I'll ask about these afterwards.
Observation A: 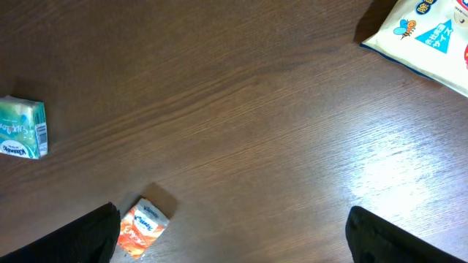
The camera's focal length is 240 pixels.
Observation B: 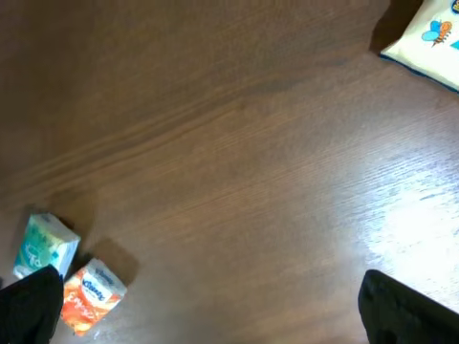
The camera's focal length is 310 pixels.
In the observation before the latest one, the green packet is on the left.
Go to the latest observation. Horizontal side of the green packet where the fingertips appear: right
